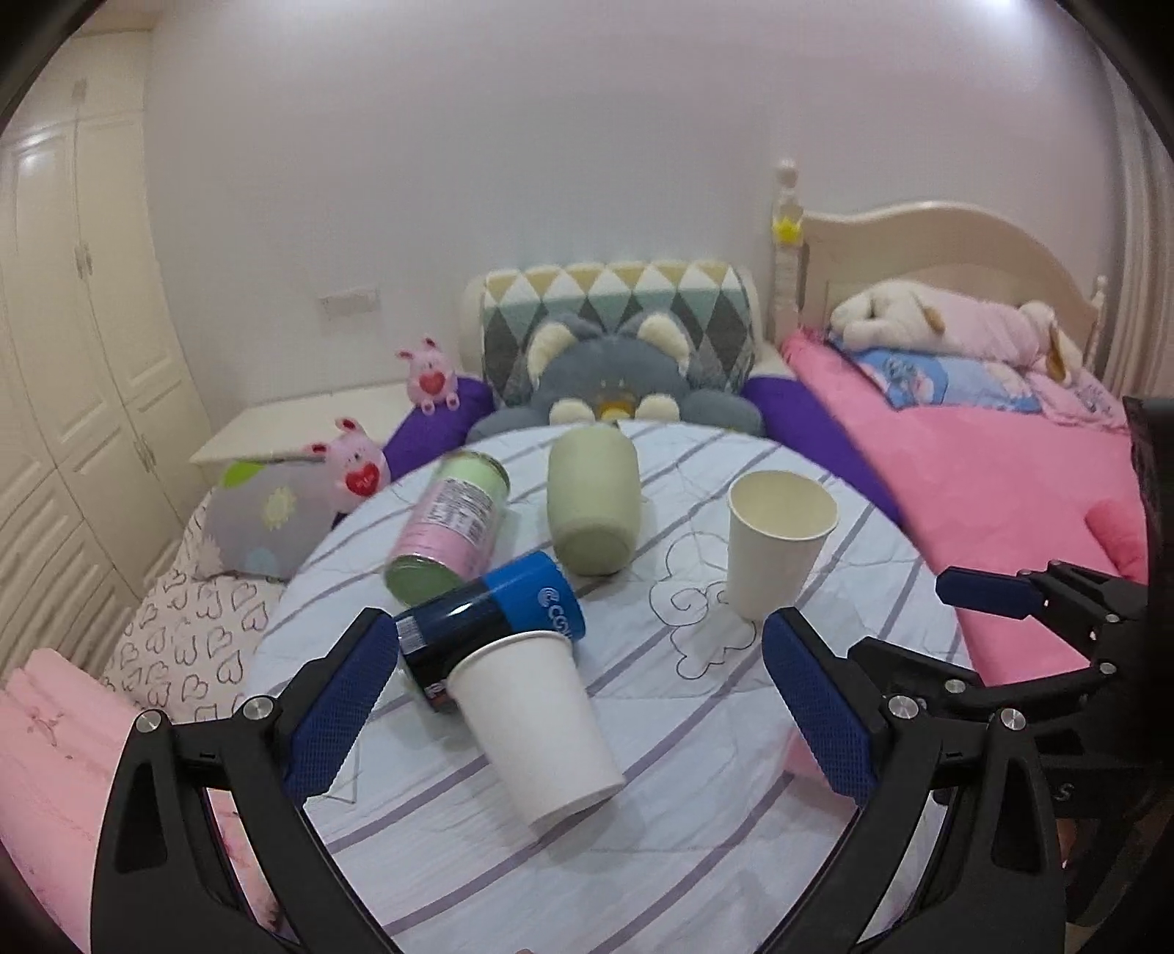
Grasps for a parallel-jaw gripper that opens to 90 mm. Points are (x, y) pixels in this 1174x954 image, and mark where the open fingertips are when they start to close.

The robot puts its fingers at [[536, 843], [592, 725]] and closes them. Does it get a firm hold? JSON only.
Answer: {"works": false, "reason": "finger_hits_object"}

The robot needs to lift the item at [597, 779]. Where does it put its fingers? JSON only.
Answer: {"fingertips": [[466, 769], [614, 699]]}

